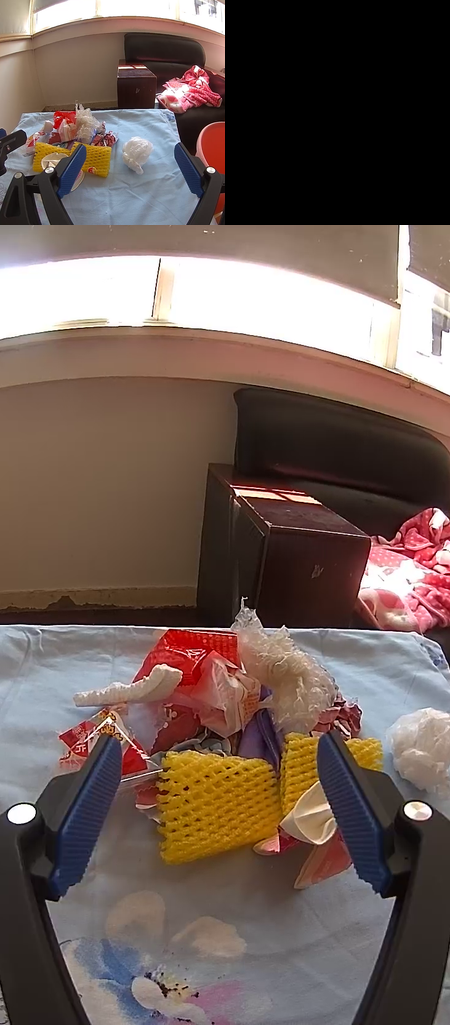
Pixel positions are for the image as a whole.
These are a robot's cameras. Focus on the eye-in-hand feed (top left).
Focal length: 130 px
Can you tell if pixel (x=63, y=86) is more than 100 cm away from the camera? Return a boolean.

True

What's the depth of pixel (x=42, y=105) in this frame? (Unit: centimetres)

137.1

what is distance between pixel (x=101, y=120) and the dark armchair at (x=170, y=58)
(Unit: centimetres)

93.2

Work out how far the pink dotted blanket at (x=190, y=90) is from the camera's viewpoint. (Unit: centimetres)

68.3

Is the gap between the camera and the crumpled white plastic bag at (x=137, y=153) smaller than 50 cm? Return a boolean.

True

which is nearer, pixel (x=119, y=6) or pixel (x=101, y=120)

pixel (x=101, y=120)

